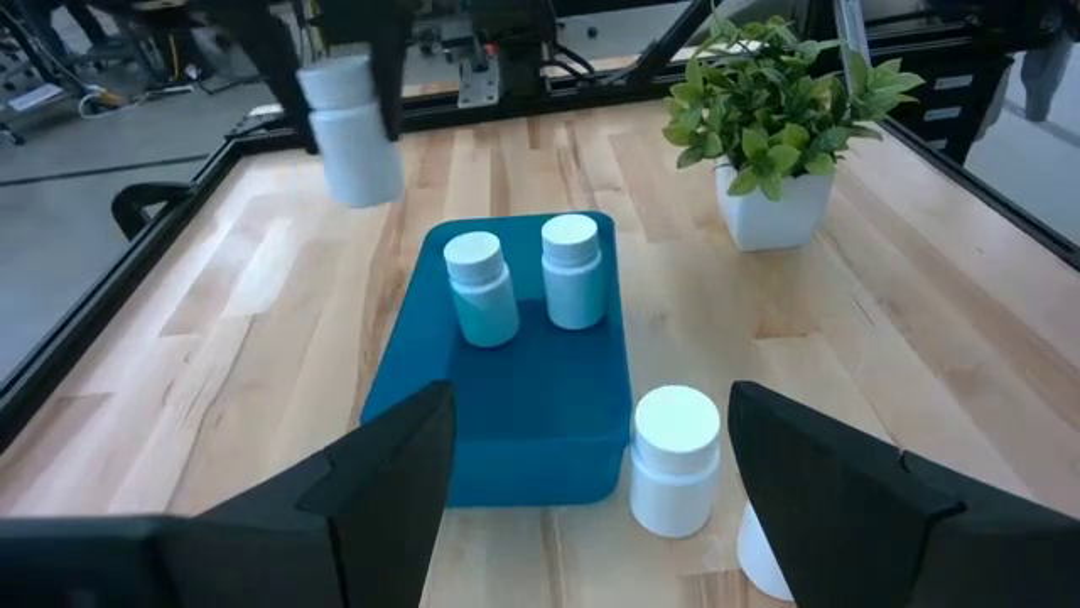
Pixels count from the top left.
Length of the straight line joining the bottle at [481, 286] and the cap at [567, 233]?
2.5 in

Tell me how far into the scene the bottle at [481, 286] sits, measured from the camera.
13.4 in

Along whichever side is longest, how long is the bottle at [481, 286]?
3.0 in

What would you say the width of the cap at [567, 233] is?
1.4 in

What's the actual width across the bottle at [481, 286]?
1.4 in

